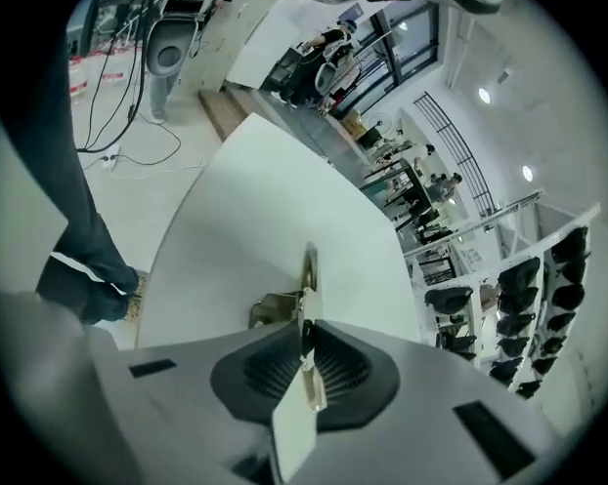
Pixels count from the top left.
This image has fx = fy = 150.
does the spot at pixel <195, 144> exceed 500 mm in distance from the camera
yes
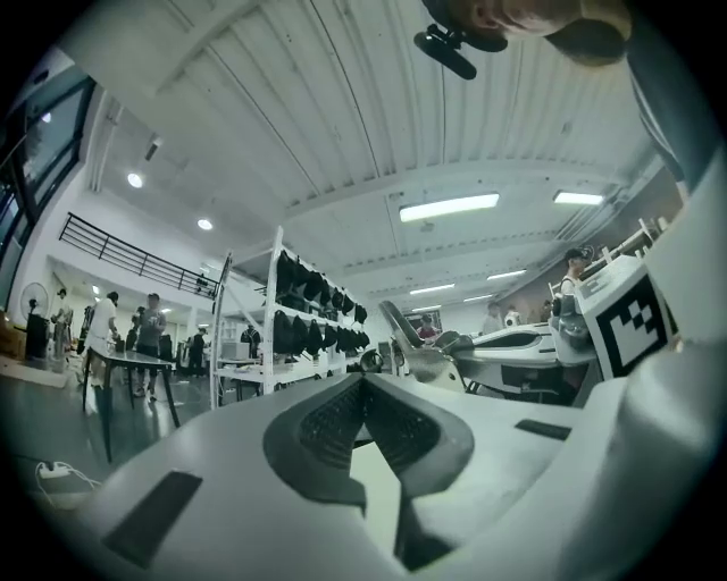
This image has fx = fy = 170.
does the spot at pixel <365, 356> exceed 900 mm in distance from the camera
yes
